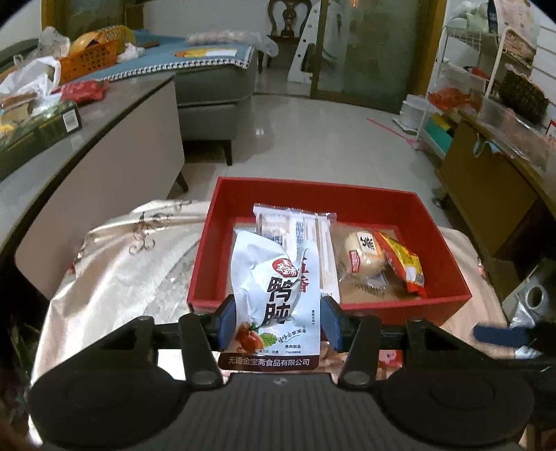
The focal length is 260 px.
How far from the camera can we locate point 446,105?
2.639ft

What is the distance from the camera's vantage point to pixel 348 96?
1571 millimetres

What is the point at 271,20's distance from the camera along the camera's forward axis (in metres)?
1.99

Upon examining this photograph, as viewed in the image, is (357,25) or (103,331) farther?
(357,25)

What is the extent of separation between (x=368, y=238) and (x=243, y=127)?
3.517ft

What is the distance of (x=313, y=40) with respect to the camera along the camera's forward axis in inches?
60.84

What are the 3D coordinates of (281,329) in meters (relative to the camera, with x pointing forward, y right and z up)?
(0.145, 0.001, -0.052)

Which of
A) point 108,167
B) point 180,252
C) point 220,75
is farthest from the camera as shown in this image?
point 220,75

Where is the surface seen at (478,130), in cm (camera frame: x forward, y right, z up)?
(55.0, 59.5, 33.2)

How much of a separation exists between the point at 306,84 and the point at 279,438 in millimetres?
2257

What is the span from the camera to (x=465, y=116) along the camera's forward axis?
1.973ft

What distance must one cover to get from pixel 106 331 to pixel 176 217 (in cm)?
18.2

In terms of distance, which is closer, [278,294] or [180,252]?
[278,294]

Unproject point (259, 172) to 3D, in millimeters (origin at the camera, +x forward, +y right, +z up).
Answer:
(920, -77, 249)

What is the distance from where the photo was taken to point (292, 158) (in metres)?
1.01

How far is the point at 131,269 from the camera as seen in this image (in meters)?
0.29

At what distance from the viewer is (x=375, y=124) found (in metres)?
1.39

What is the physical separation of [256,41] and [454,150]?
0.92 metres

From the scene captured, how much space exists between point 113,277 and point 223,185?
7.36 inches

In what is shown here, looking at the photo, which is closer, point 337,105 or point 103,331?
point 103,331

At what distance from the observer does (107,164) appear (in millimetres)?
342

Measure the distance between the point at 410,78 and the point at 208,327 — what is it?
6.545 feet

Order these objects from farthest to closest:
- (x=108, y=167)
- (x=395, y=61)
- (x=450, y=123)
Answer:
(x=395, y=61), (x=450, y=123), (x=108, y=167)
